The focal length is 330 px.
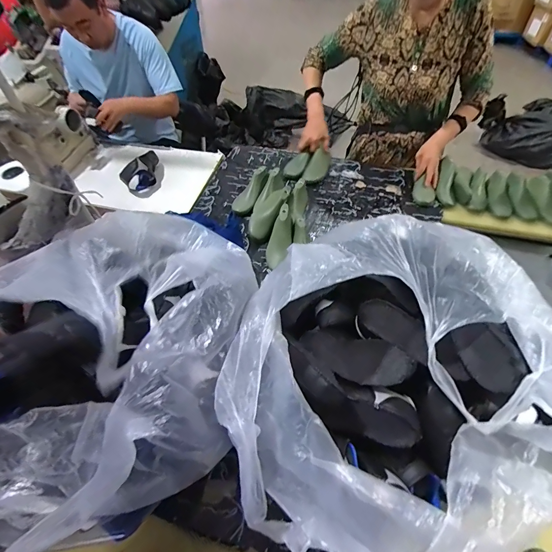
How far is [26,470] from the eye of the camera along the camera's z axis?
1.308 feet

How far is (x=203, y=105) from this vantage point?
2.219 m

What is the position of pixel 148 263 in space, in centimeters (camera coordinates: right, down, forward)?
(-19.3, -1.8, 49.7)

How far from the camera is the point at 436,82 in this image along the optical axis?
1.012m

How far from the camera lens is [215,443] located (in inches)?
16.45

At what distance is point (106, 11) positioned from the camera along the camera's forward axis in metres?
1.138

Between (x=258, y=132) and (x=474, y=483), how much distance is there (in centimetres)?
255.5

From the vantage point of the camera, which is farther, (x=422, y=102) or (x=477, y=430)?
(x=422, y=102)

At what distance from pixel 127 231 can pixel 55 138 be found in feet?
2.876

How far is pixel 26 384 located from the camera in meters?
0.337

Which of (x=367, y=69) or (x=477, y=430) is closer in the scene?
(x=477, y=430)

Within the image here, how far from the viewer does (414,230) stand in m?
0.483

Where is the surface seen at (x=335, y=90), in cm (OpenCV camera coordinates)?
(20.4, -63.4, 113.0)

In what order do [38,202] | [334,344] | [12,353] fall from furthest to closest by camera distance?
[38,202] > [334,344] > [12,353]

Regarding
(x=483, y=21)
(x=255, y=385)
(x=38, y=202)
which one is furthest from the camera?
(x=483, y=21)

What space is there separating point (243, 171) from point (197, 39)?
5.267 feet

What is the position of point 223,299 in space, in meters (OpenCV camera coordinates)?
(-0.069, 0.031, 0.430)

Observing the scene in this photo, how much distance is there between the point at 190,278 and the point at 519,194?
1.126m

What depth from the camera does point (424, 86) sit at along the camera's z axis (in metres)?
1.021

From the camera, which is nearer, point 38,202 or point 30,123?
point 30,123

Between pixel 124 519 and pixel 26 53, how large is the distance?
6.530 ft

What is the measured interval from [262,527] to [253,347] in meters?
0.233

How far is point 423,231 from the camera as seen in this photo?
0.478 meters
